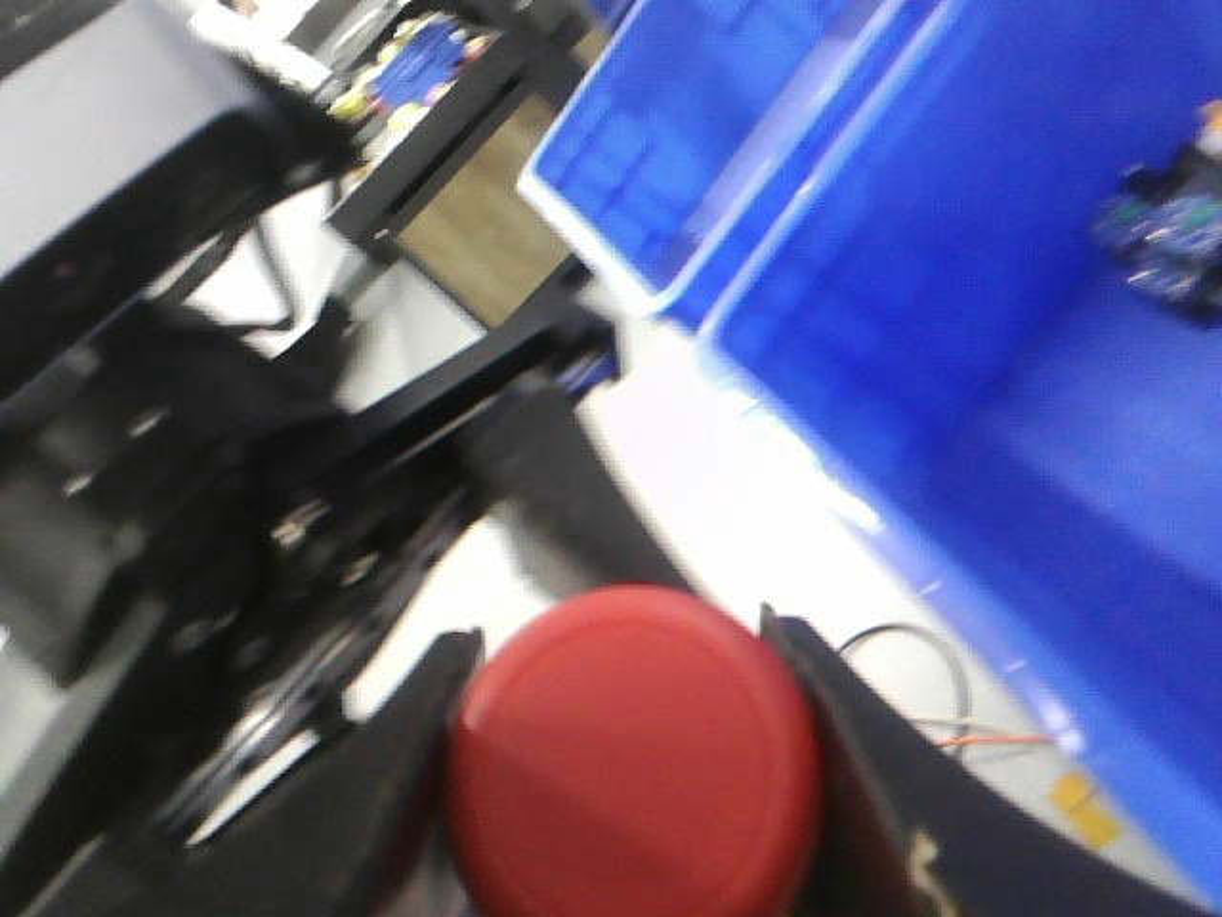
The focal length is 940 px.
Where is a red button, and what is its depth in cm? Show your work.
Pixel: (634, 765)
Opposite edges: (451, 751), (816, 751)
Size in the image = 816 - 451 = 365 px
Physical size ≈ 3.5 cm
Depth = focal length × physical size / size in the image = 940 × 3.5 / 365 = 9.0 cm
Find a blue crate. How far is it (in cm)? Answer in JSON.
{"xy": [930, 314], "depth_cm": 48.2}
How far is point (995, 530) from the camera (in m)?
0.47
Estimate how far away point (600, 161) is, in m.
0.89
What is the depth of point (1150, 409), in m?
0.43
